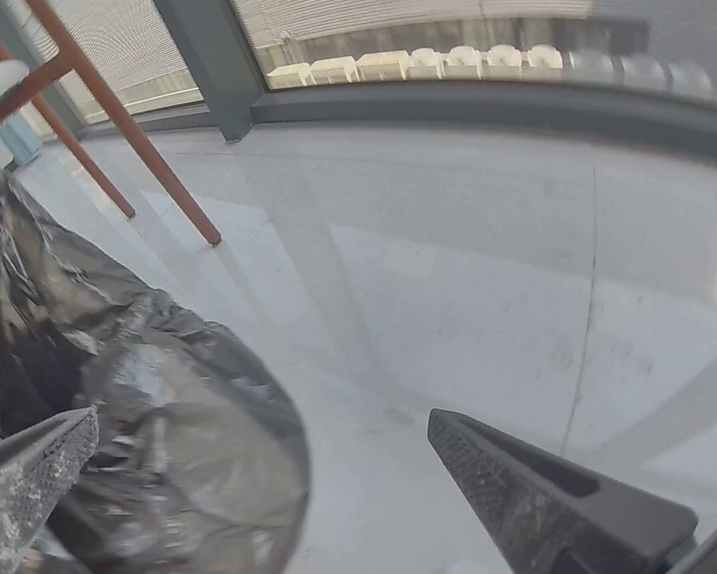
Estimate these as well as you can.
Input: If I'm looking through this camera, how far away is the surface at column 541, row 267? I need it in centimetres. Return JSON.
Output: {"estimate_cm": 40.8}
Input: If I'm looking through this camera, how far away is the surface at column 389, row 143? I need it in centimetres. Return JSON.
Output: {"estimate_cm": 60.9}
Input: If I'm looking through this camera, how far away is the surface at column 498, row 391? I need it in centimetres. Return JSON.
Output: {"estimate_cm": 34.4}
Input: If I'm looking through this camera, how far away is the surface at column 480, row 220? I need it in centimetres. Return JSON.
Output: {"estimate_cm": 46.7}
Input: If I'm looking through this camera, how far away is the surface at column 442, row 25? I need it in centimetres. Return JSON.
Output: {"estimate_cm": 52.1}
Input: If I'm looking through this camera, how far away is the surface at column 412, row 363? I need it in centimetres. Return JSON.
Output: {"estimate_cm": 38.1}
